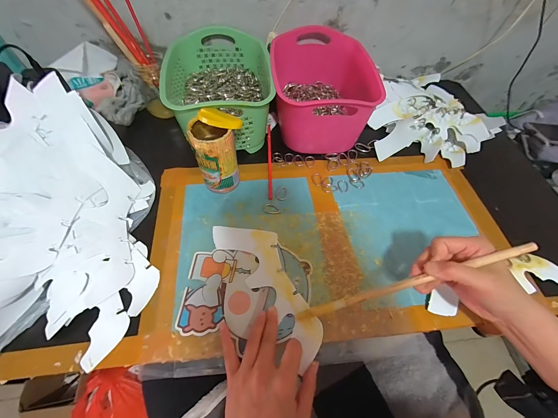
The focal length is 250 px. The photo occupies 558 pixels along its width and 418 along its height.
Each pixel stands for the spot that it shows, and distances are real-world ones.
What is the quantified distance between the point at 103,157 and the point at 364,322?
0.46 m

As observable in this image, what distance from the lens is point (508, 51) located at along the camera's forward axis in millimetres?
670

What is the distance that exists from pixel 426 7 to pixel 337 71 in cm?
22.3

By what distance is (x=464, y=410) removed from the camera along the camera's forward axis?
0.38m

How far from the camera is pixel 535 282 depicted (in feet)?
1.25

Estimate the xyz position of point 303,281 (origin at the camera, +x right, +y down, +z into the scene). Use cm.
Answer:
(3.6, 10.6, 36.5)

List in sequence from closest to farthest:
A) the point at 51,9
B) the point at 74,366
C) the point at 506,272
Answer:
1. the point at 506,272
2. the point at 74,366
3. the point at 51,9

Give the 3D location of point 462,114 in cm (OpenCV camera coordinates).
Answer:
(38.3, -19.8, 51.9)

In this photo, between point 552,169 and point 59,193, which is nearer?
point 59,193

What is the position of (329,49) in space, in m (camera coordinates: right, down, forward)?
(0.115, -0.367, 0.570)

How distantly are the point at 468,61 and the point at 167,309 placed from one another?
2.955 feet

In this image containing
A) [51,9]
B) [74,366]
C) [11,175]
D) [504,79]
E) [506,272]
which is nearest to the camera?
[506,272]

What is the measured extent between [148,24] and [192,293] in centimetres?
54.4

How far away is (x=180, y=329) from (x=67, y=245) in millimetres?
193

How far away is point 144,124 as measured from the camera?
566 mm

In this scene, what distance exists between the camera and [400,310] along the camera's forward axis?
0.35 metres

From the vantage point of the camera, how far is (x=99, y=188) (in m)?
0.38

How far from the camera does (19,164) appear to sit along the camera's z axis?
1.120ft

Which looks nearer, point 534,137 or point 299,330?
point 299,330

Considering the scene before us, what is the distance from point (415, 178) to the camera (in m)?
0.49

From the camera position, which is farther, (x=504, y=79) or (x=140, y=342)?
(x=504, y=79)

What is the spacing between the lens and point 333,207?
1.433 feet

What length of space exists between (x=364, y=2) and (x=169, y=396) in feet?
2.63
